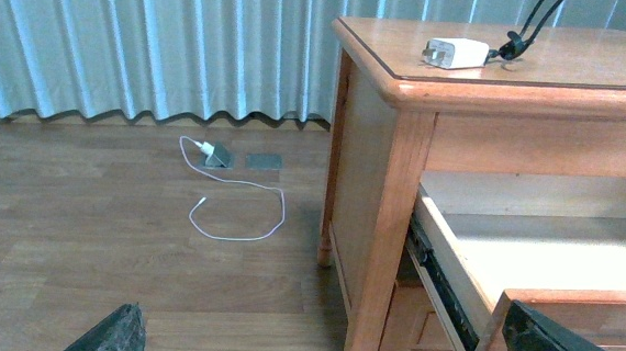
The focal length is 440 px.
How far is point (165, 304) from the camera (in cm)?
86.7
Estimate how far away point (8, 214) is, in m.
1.107
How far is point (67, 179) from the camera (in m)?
1.269
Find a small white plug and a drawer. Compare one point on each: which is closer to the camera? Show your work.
Small white plug: pixel (448, 53), depth ≈ 40.7 cm
Drawer: pixel (483, 239), depth ≈ 53.5 cm
Compare the depths: 40.7 < 53.5
Answer: small white plug
